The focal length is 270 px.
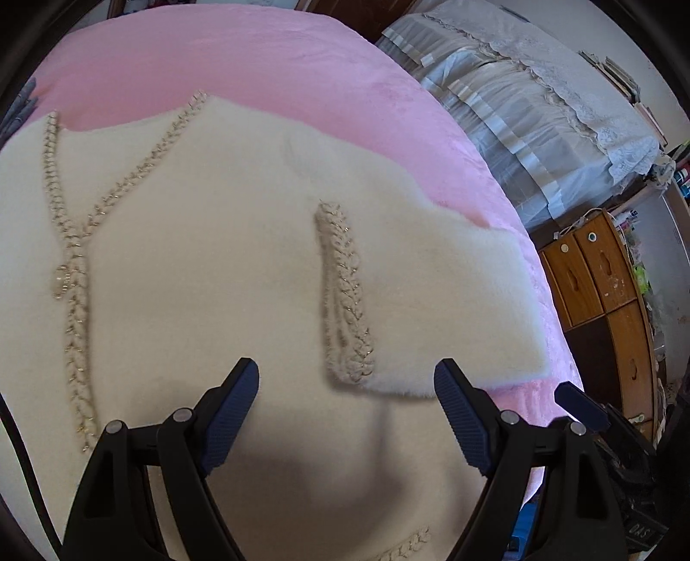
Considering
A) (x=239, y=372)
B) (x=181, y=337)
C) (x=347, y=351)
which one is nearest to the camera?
(x=239, y=372)

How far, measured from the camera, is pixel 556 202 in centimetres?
70.2

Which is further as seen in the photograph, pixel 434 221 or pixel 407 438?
pixel 434 221

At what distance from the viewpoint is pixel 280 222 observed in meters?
0.180

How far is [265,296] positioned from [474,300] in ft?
0.599

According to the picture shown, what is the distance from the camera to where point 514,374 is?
0.203 metres

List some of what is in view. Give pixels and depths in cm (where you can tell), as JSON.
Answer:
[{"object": "pink bedcover", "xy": [258, 64]}, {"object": "cream fluffy cardigan", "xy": [194, 258], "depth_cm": 14.6}, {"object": "wooden cabinet", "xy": [604, 294]}]

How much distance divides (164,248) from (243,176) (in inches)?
3.29

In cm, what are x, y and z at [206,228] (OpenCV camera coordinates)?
(-9.1, -4.3, 15.7)

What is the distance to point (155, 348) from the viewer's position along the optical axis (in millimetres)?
117

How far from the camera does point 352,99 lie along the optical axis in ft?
1.064

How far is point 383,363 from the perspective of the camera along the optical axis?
16.8cm

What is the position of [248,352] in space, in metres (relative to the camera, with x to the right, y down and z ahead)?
(-0.053, 0.034, 0.141)

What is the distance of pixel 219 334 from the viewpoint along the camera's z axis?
0.137 m

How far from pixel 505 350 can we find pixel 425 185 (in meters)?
0.205

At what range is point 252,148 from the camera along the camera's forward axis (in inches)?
7.70

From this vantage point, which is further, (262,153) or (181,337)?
(262,153)

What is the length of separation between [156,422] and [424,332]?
189 millimetres
